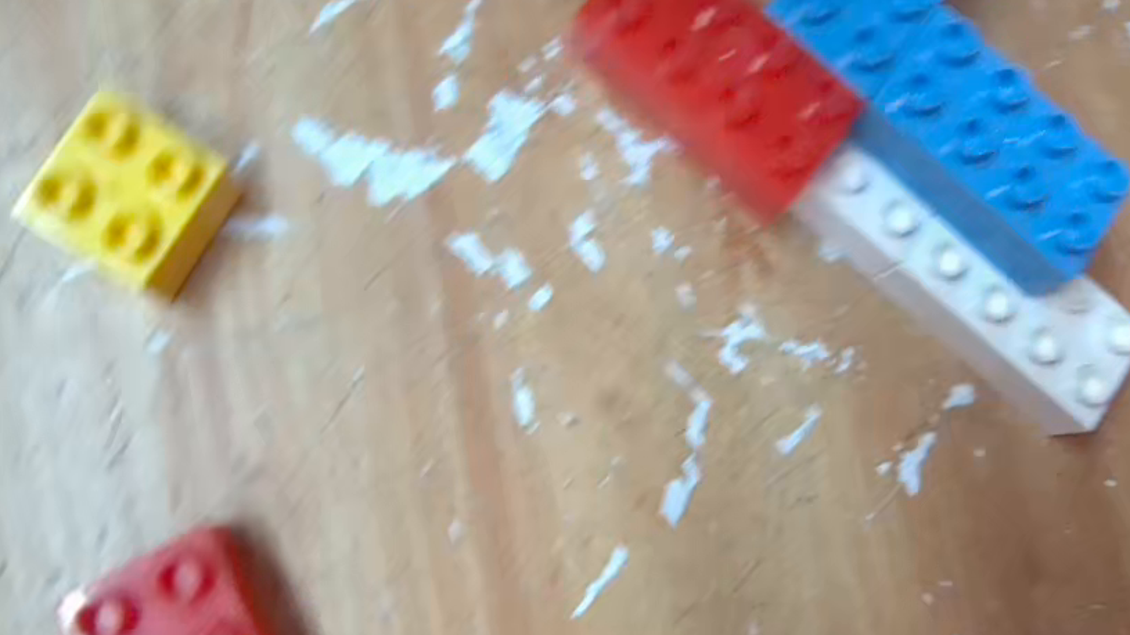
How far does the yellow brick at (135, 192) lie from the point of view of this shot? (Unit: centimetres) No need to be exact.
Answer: 21 centimetres
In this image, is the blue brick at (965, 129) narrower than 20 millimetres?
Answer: No
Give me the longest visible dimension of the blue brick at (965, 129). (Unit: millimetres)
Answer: 68 millimetres
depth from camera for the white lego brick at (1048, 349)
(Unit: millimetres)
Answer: 244 millimetres
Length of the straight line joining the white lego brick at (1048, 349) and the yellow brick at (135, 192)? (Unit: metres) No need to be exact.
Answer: 0.22 metres
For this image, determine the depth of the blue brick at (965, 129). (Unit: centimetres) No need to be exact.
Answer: 23 centimetres
